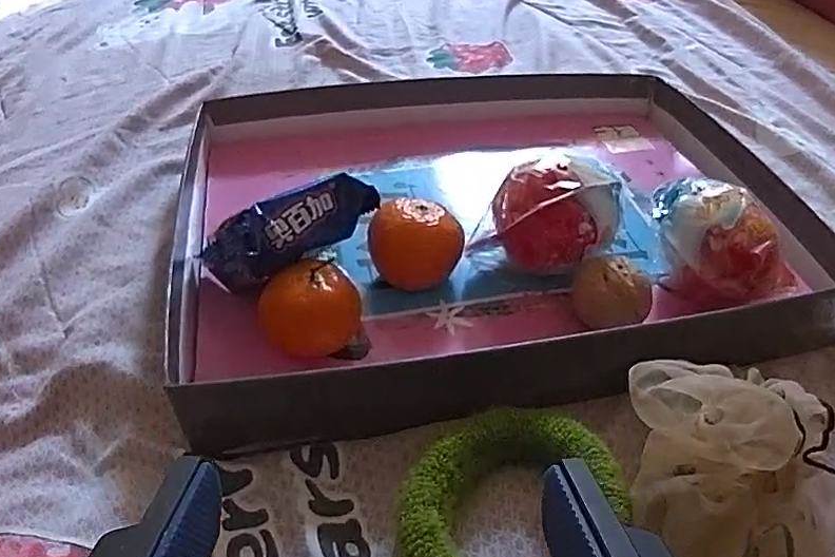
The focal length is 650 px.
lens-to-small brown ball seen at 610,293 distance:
24 cm.
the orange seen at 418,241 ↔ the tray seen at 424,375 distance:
7 cm.
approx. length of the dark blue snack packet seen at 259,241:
7 cm.
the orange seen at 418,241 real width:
4 cm.
